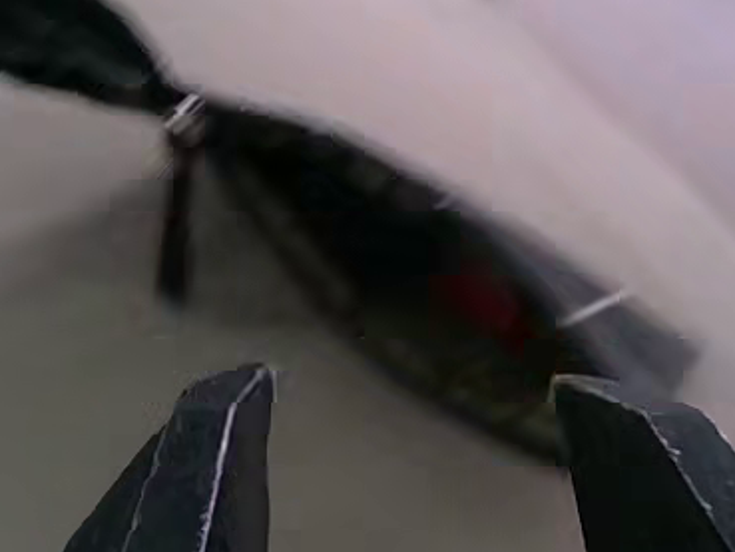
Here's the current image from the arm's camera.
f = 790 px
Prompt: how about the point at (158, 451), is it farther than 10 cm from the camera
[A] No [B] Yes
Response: A

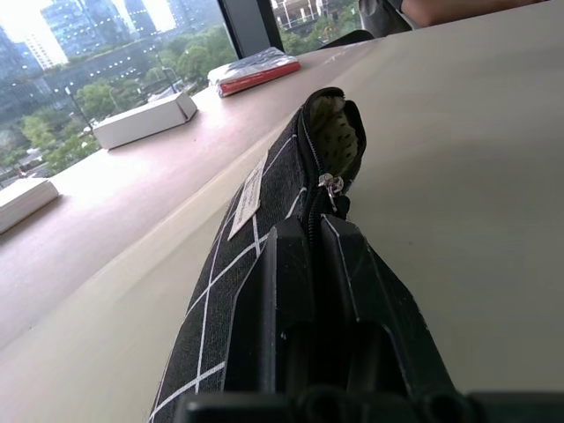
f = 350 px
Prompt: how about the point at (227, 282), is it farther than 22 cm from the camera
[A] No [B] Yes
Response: A

